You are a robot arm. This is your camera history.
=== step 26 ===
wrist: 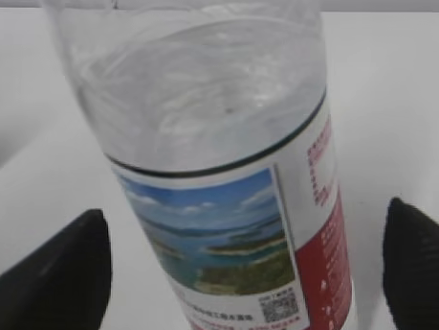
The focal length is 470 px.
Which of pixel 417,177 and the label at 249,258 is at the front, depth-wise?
the label at 249,258
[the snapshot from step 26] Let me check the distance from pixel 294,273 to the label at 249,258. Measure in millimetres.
about 16 mm
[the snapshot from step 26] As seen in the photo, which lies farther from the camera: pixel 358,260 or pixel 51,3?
pixel 51,3
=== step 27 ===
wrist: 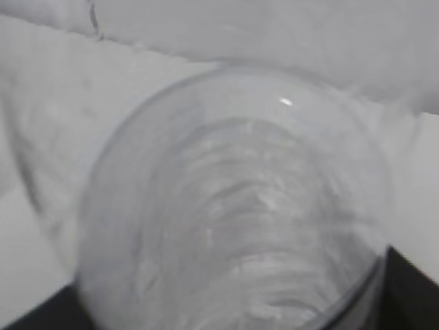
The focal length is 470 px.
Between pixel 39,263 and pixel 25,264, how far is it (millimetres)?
about 8 mm
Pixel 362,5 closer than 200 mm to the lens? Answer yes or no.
no
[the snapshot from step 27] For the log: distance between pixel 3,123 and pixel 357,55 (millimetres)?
about 294 mm
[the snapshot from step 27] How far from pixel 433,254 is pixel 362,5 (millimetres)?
about 187 mm
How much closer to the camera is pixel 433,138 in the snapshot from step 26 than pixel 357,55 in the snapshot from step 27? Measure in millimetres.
86 mm
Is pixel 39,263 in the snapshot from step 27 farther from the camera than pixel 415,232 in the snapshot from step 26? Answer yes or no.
yes
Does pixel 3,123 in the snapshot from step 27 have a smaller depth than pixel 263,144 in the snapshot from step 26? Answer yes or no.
no
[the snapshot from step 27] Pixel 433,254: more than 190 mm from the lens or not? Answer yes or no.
yes
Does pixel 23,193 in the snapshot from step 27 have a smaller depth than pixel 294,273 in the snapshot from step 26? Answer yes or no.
no
